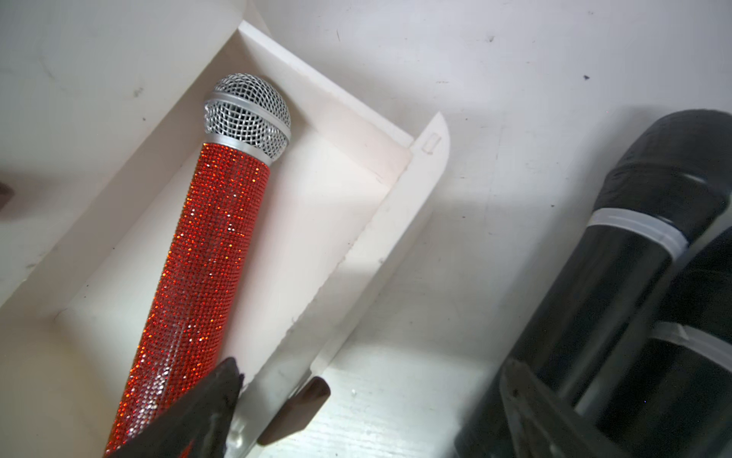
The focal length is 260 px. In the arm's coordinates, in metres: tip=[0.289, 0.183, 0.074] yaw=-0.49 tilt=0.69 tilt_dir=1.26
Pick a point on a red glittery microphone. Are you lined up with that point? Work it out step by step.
Red glittery microphone: at (248, 115)
Where the gripper would land if lowered vertically: (385, 339)
Gap right in the image ≈ -0.076 m
Gap up in the image ≈ 0.121 m
Image right, in the arm's axes = (cos(yaw), sin(yaw)) = (cos(-0.49), sin(-0.49)) = (0.882, -0.471)
Image up, in the arm's axes = (-sin(yaw), cos(yaw)) = (0.471, 0.882)
Move = gap right · image right + gap up · image up = -0.076 · (0.882, -0.471) + 0.121 · (0.471, 0.882) = (-0.010, 0.143) m
Goal = tip + move = (0.289, 0.183) + (-0.010, 0.143) = (0.279, 0.326) m
Distance to move = √((-0.010)² + 0.143²) = 0.143 m
Lined up (within 0.02 m)? 0.143 ≥ 0.02, so no
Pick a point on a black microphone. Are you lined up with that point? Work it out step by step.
Black microphone: at (664, 193)
Where the gripper would land if lowered vertically: (385, 339)
Gap right in the image ≈ 0.131 m
Gap up in the image ≈ 0.069 m
Image right, in the arm's axes = (cos(yaw), sin(yaw)) = (cos(-0.49), sin(-0.49)) = (0.882, -0.471)
Image up, in the arm's axes = (-sin(yaw), cos(yaw)) = (0.471, 0.882)
Move = gap right · image right + gap up · image up = 0.131 · (0.882, -0.471) + 0.069 · (0.471, 0.882) = (0.148, -0.001) m
Goal = tip + move = (0.289, 0.183) + (0.148, -0.001) = (0.437, 0.182) m
Distance to move = √(0.148² + (-0.001)²) = 0.148 m
Lined up (within 0.02 m)? 0.148 ≥ 0.02, so no
